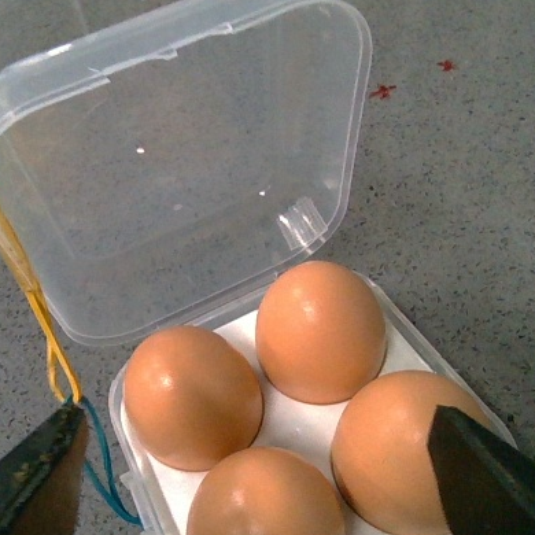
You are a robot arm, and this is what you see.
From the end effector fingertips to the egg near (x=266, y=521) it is 5 cm.
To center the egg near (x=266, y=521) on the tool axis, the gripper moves 1 cm to the right and 4 cm down.
